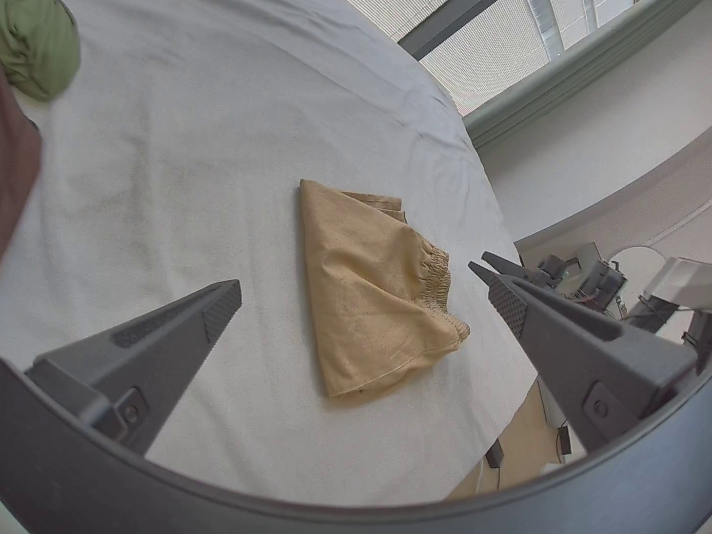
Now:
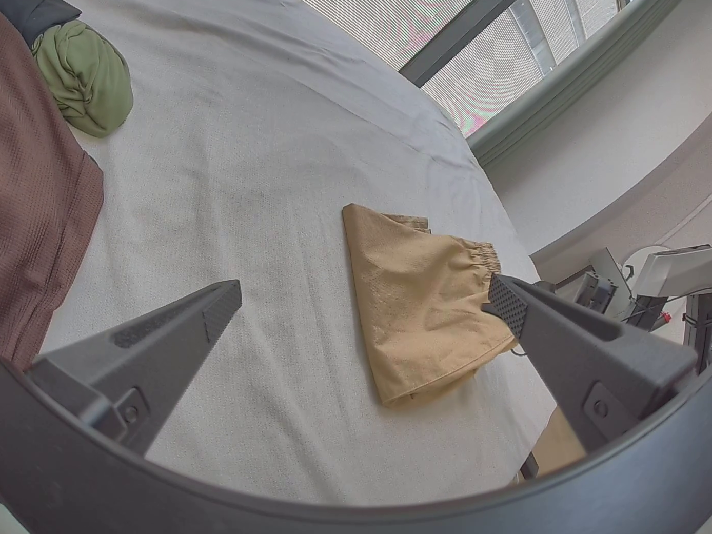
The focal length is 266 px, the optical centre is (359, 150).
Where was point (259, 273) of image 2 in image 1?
[195, 249]
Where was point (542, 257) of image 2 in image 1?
[527, 245]
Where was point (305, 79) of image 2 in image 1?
[283, 42]
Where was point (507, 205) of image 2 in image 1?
[497, 189]
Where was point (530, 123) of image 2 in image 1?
[530, 108]
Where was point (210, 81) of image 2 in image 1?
[170, 41]
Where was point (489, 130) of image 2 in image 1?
[487, 111]
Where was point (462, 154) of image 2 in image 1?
[456, 133]
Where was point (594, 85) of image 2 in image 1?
[600, 77]
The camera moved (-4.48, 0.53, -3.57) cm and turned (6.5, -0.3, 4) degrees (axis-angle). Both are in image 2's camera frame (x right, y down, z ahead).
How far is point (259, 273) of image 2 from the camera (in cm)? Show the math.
Match in image 1: (195, 249)
Lens distortion: too large to triangulate
Depth by eye ≈ 23.5 cm
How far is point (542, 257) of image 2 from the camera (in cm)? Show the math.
Match in image 1: (527, 245)
Lens distortion: too large to triangulate
Depth by eye ≈ 180.0 cm
